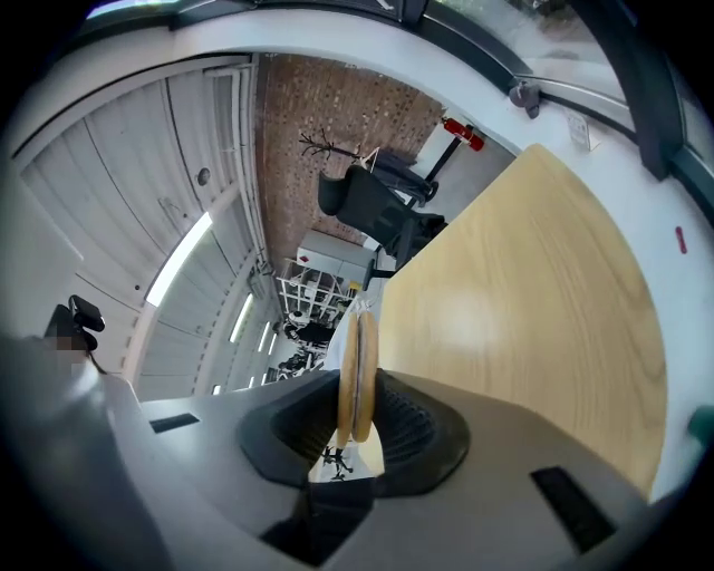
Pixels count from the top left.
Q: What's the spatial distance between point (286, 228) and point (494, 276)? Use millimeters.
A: Just about 3668 millimeters.
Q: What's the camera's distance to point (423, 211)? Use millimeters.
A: Looks like 2079 millimeters.
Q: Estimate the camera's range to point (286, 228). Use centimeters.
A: I'd say 322.4 centimeters.
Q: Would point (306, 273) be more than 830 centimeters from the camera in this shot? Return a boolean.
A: false
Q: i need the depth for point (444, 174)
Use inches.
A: Depth: 67.8 inches.
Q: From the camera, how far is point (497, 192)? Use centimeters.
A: Roughly 22.6 centimeters.
